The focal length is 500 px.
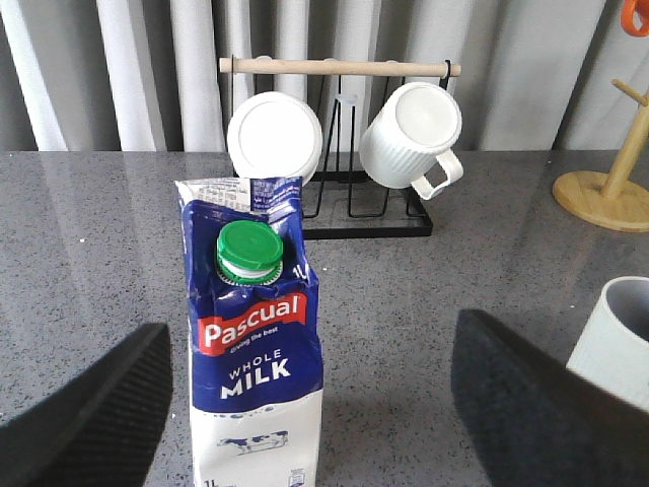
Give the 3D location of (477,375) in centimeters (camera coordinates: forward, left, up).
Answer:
(9.7, -3.0, -3.0)

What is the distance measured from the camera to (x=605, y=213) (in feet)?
2.011

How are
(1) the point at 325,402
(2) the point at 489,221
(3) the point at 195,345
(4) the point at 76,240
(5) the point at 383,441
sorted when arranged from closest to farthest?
(3) the point at 195,345, (5) the point at 383,441, (1) the point at 325,402, (4) the point at 76,240, (2) the point at 489,221

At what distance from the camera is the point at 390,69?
1.644 ft

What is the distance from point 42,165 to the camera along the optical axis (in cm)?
63.4

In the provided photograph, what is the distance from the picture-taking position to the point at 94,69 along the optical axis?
2.112 ft

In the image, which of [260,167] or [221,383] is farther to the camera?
[260,167]

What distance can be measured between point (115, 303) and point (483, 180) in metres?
0.486

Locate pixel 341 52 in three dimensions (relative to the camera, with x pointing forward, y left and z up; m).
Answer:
(0.645, -0.021, 0.218)

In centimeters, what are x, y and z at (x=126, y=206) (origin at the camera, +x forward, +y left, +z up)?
(57.5, 22.9, 1.7)

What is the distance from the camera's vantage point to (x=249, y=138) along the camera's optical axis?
1.446 ft

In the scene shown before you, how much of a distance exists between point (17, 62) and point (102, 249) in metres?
0.274

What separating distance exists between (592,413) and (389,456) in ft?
1.027

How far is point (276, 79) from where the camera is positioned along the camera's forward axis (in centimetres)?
66.0

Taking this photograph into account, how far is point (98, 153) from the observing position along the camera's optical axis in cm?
67.0

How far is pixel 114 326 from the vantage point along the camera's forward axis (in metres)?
0.430

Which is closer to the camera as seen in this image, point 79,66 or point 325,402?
point 325,402

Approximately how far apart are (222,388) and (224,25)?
1.581ft

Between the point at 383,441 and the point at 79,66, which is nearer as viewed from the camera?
the point at 383,441

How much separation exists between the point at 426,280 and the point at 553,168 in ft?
1.119

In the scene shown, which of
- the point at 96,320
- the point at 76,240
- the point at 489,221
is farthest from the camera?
the point at 489,221

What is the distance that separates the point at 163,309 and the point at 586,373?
34.6 cm

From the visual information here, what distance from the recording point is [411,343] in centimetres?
43.6
